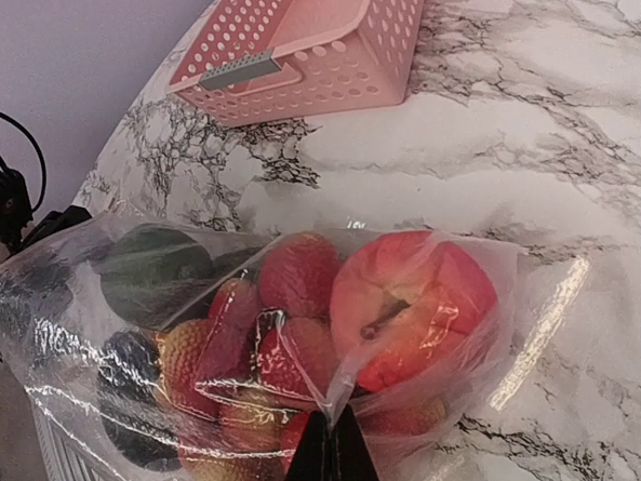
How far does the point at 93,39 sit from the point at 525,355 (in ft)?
2.713

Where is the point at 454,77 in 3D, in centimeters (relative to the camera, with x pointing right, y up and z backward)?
(9.6, 11.7, -23.8)

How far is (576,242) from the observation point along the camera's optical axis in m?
0.159

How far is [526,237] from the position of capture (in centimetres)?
17.6

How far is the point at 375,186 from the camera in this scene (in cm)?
24.2

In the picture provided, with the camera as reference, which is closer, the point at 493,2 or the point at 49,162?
the point at 493,2

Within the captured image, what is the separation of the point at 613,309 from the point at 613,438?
61mm

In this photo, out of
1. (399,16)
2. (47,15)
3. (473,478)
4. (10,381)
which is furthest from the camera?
(10,381)

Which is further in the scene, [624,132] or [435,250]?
[624,132]

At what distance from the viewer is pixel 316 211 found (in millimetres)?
261

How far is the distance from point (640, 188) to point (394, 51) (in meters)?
0.179

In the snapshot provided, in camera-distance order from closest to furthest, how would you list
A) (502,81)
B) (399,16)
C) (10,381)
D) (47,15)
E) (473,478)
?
(473,478)
(502,81)
(399,16)
(47,15)
(10,381)

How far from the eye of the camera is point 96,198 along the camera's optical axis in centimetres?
53.1

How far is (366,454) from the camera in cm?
7.0

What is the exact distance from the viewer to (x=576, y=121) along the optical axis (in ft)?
0.584

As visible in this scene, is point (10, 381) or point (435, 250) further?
point (10, 381)

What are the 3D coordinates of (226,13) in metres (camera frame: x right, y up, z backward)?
(-0.101, 0.244, -0.341)

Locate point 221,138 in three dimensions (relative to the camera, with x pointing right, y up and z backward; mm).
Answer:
(-103, 105, -369)

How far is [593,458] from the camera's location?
117mm

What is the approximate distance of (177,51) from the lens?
1.945ft

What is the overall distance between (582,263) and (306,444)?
160 millimetres

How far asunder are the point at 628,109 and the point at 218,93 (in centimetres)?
30.7

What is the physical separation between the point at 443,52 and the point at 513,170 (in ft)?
0.399
